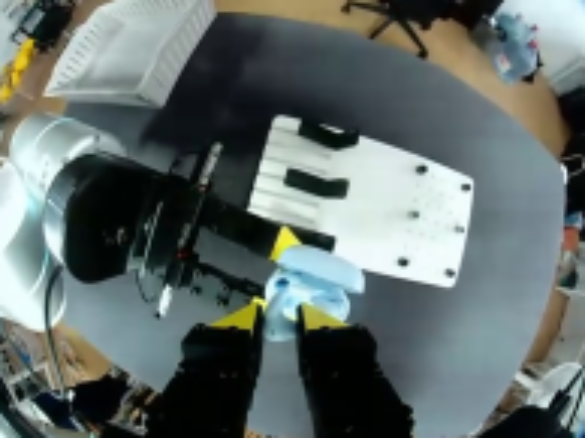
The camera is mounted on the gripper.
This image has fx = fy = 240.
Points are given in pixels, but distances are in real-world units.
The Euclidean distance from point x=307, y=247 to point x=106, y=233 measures 11 cm.
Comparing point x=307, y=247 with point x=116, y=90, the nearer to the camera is point x=307, y=247.
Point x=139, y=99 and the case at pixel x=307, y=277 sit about 32 cm from each other.
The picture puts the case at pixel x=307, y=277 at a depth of 12 cm.
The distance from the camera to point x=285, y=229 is 14 cm.
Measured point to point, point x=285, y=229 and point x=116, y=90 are 31 cm apart.
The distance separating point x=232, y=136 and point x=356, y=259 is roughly 22 cm.
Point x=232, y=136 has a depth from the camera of 29 cm.
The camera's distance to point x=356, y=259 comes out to 28 cm.
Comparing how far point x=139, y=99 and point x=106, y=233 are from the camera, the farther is point x=139, y=99.
